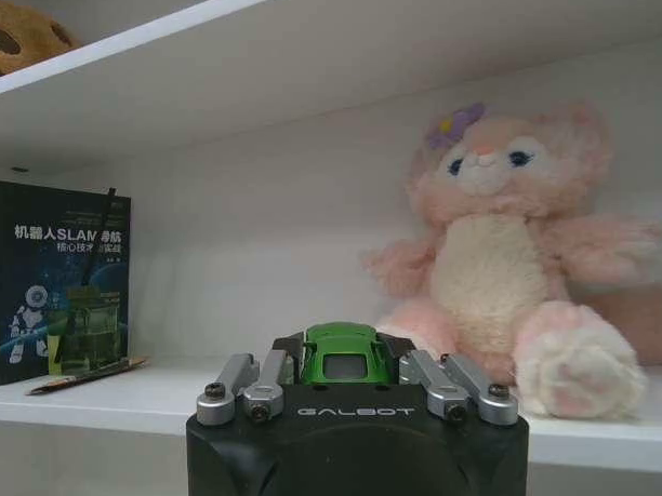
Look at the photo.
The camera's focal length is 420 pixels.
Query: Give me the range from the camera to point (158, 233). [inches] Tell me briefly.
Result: The depth is 26.0 inches.
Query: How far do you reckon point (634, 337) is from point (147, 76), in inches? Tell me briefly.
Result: My estimate is 21.0 inches.
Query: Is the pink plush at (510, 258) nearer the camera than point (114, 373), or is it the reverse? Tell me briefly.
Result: I'd say the pink plush at (510, 258).
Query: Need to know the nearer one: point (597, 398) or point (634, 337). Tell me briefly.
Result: Point (597, 398) is nearer the lens.
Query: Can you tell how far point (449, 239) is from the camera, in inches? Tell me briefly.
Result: Maybe 15.9 inches.
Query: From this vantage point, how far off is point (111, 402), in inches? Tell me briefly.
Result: I'd estimate 15.5 inches.
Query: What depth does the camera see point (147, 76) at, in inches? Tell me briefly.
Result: 16.9 inches from the camera.
